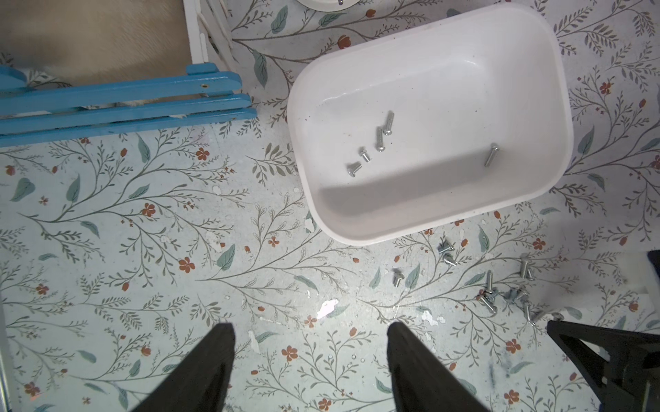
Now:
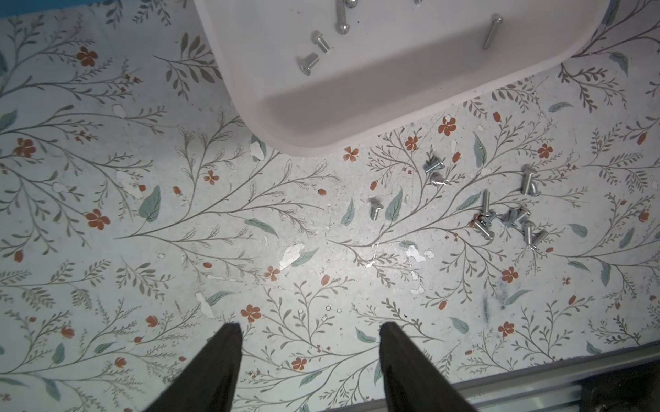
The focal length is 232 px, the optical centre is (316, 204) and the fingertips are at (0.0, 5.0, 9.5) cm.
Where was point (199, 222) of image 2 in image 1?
[259, 274]
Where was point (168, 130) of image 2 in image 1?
[248, 205]
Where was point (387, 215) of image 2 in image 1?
[406, 284]
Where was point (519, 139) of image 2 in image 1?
[516, 233]
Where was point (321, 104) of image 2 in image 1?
[360, 196]
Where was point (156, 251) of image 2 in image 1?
[224, 293]
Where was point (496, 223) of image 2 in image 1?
[499, 299]
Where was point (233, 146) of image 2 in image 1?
[292, 220]
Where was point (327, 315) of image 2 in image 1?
[352, 363]
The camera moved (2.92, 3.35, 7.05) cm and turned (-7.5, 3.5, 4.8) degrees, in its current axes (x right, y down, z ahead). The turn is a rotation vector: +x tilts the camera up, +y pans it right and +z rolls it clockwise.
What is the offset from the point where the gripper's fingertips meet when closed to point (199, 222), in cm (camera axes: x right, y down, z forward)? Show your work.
In image 1: (259, 274)
Lens distortion: small
Without the rotation = (259, 274) rotated by (7.5, -3.5, -4.8) degrees = (251, 248)
Parallax in x = 251 - 199 = 52 px
Pixels from centre = 251 - 316 = -65 px
Depth = (focal length × move right - pixels from centre × move ahead) / parallax = (232 × 2.92 - (-65) × 7.05) / 52 = (677.44 - (-458.25)) / 52 = 1135.69 / 52 = 21.8 cm
Right of the camera = (x - centre x) × depth / focal length = (199 - 316) × 21.8 / 232 = -11.0 cm
Down from the camera = (y - centre y) × depth / focal length = (222 - 204) × 21.8 / 232 = 1.7 cm
From the fingertips = (right, down, depth) - fingertips = (-11.0, 1.7, 21.8) - (0.0, 5.0, 9.5) = (-11.0, -3.3, 12.3) cm
Between the fingers? no
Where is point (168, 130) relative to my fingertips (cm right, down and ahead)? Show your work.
In image 1: (248, 205)
Lens distortion: small
Without the rotation = (248, 205) rotated by (7.5, -3.5, -4.8) degrees = (231, 181)
Parallax in x = 231 - 168 = 63 px
Pixels from centre = 231 - 316 = -85 px
Depth = (focal length × move right - pixels from centre × move ahead) / parallax = (232 × 2.92 - (-85) × 7.05) / 63 = (677.44 - (-599.25)) / 63 = 1276.69 / 63 = 20.3 cm
Right of the camera ≈ -12.9 cm
Down from the camera ≈ -6.1 cm
From the fingertips = (right, down, depth) - fingertips = (-12.9, -6.1, 20.3) - (0.0, 5.0, 9.5) = (-12.9, -11.1, 10.8) cm
Between the fingers? no
